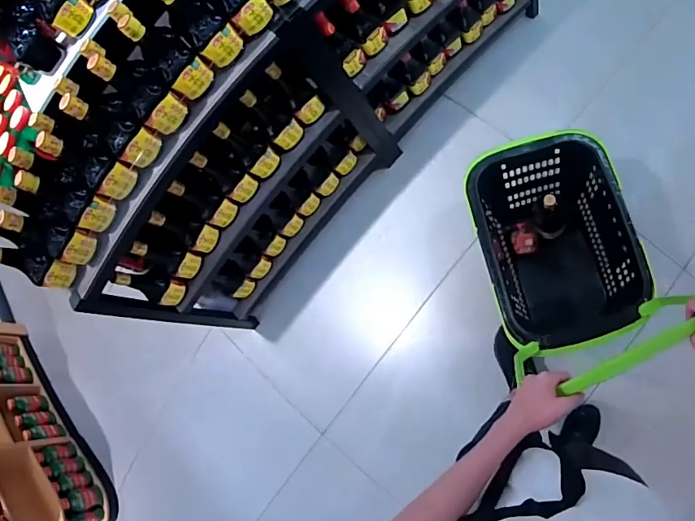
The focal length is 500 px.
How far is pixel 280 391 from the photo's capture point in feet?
5.830

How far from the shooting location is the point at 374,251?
170.8cm

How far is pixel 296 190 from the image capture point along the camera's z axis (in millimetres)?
1528

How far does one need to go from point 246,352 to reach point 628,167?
1.627 meters

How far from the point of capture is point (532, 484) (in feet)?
1.653

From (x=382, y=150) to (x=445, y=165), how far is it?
22.8cm

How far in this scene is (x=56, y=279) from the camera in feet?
3.318

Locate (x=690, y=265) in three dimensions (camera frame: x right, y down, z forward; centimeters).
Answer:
(110.0, 0.9, 134.0)

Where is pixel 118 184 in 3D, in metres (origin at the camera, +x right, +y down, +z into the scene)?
(-0.505, -0.159, 0.986)

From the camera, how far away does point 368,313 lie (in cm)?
166.8

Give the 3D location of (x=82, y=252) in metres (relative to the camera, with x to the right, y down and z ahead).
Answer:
(-0.596, -0.022, 0.990)

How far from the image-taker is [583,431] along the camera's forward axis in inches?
53.56

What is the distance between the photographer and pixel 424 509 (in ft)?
1.483

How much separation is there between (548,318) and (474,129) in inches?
30.32

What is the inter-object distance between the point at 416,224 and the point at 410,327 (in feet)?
1.130

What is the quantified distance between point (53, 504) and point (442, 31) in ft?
7.939

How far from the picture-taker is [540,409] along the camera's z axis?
578 millimetres
